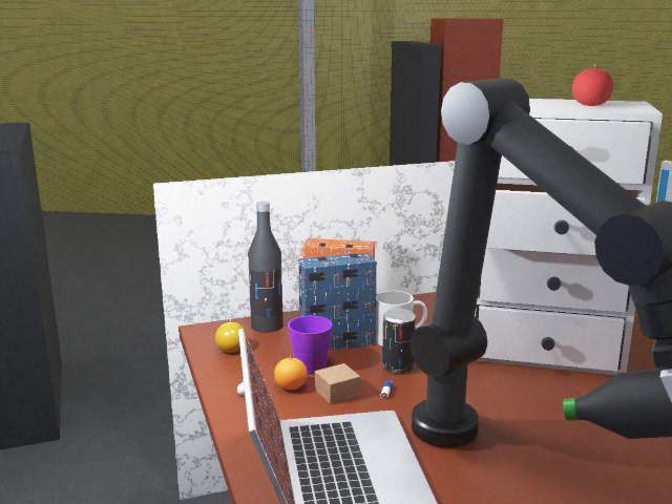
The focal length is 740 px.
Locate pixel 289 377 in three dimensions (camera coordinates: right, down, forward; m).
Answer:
(-0.090, 0.243, 1.427)

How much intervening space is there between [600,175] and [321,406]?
694 millimetres

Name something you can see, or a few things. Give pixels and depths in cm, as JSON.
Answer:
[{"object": "bottle", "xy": [265, 275], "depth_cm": 166.5}, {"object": "can", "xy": [398, 340], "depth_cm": 148.9}, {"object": "box", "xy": [337, 383], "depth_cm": 140.0}]

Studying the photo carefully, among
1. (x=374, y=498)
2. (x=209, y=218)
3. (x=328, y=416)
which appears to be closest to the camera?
(x=374, y=498)

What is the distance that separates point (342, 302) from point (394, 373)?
191 millimetres

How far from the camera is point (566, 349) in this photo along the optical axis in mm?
1507

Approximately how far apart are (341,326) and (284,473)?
54.6 cm

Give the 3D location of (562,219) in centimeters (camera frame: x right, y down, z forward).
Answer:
(41.7, -5.9, 136.0)

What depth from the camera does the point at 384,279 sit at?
85.69 inches

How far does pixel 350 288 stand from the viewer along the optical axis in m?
1.587

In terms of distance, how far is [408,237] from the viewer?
2160 mm

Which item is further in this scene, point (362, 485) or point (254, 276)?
point (254, 276)

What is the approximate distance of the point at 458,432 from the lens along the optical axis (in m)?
1.257

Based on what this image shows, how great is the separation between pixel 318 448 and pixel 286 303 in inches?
34.60

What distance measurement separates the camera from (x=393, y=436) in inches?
50.42

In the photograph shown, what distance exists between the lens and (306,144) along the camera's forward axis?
289.8 cm

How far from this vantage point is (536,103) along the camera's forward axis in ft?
4.867

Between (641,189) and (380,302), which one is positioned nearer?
(641,189)
